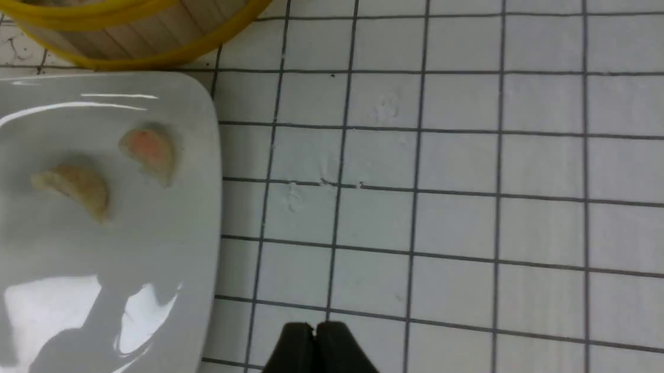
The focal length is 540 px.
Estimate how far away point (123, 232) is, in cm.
35.6
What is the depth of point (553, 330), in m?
0.294
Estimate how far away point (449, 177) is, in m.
0.324
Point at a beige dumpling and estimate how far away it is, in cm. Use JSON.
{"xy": [76, 184], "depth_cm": 35.0}
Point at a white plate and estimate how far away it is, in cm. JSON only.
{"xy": [82, 356], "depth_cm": 34.4}
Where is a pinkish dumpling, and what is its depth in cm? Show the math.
Position in the image: (148, 148)
Edges: (132, 129), (174, 168)
Apparent span = √((174 - 132)² + (168 - 129)²) = 57 px
Real span ≈ 3.6 cm
Depth = focal length · real span / apparent span = 540 · 3.6 / 57 = 34.1 cm
